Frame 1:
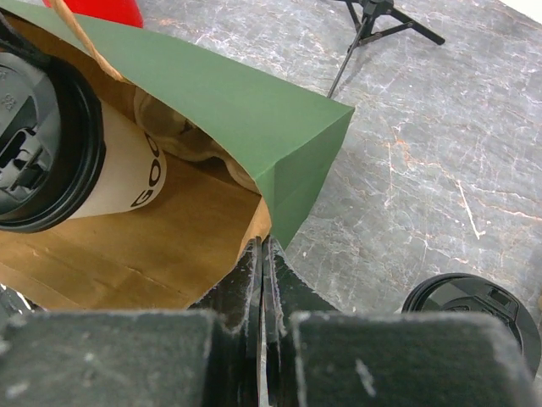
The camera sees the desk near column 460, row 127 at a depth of 44cm.
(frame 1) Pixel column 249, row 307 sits 8cm from the camera.
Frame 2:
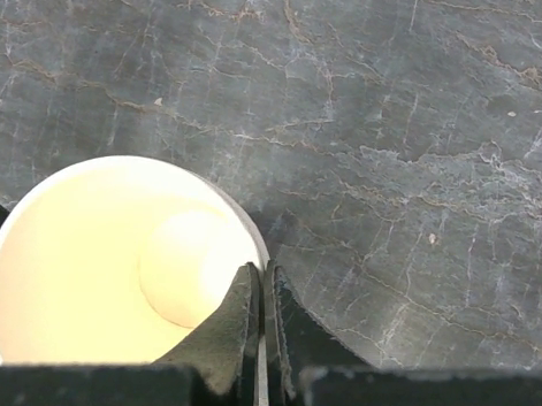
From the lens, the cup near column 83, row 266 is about 17cm away.
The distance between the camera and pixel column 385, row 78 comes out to 27cm.
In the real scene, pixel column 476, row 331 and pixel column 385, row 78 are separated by 14cm, point to point.
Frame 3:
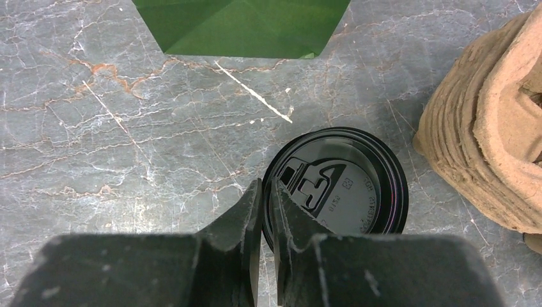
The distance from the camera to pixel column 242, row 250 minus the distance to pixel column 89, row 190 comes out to -11cm.
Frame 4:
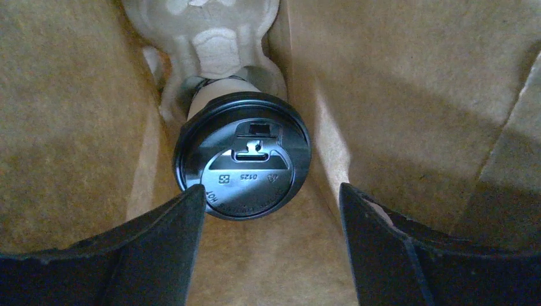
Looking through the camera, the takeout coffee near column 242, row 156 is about 15cm away.
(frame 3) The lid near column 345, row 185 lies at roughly 17cm from the camera.
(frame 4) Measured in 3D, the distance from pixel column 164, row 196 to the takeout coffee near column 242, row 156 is 10cm.
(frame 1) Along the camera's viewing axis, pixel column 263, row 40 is 50cm out.
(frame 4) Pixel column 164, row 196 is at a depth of 22cm.
